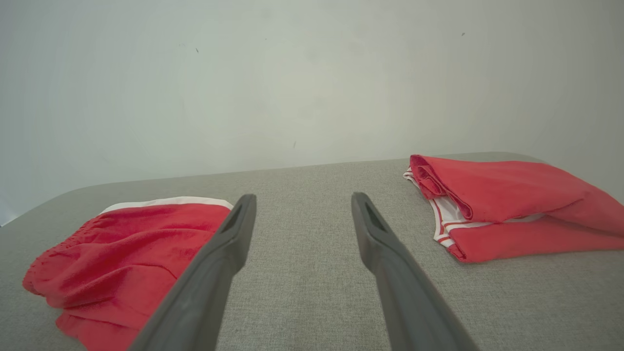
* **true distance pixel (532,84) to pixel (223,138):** 73 centimetres.
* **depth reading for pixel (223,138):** 63 centimetres.
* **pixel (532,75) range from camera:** 49 centimetres.
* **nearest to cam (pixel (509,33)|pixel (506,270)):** Pixel (506,270).
